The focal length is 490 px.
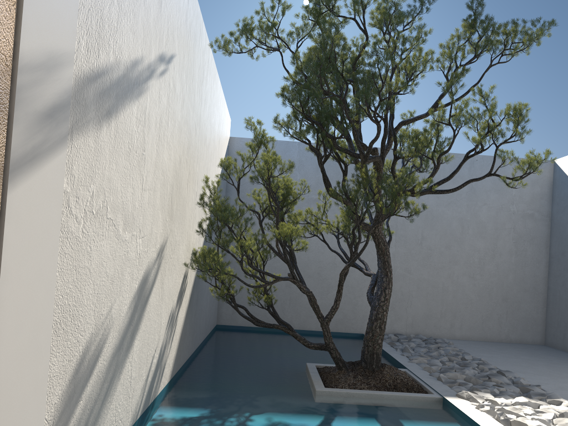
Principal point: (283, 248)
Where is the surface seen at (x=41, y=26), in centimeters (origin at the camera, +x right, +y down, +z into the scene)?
(-70, -64, 142)

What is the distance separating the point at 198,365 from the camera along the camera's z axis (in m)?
4.59

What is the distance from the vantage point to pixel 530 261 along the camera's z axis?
23.9 feet

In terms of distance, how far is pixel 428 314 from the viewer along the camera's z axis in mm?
7221

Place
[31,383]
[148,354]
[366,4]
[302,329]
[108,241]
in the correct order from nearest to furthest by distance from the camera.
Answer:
[31,383] < [108,241] < [148,354] < [366,4] < [302,329]

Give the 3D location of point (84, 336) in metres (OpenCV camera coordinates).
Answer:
(-0.79, 0.35, 1.93)

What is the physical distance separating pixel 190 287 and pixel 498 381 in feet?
9.51

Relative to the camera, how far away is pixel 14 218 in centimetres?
134

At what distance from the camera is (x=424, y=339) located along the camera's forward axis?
6818 mm

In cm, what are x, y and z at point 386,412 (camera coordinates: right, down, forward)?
(73, 117, 350)

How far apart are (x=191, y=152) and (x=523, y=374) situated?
3916mm

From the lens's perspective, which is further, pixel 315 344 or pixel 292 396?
pixel 315 344

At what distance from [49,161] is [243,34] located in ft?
8.84

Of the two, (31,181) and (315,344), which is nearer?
(31,181)

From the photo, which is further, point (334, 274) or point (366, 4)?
point (334, 274)

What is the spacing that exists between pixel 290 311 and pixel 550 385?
3.56 meters

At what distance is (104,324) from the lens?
2165 mm

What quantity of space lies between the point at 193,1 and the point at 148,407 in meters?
2.95

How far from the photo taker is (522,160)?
3.34m

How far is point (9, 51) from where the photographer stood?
1.27 meters

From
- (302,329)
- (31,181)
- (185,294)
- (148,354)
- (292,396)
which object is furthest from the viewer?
(302,329)

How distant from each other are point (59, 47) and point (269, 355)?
4.23 m

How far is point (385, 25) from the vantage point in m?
3.93
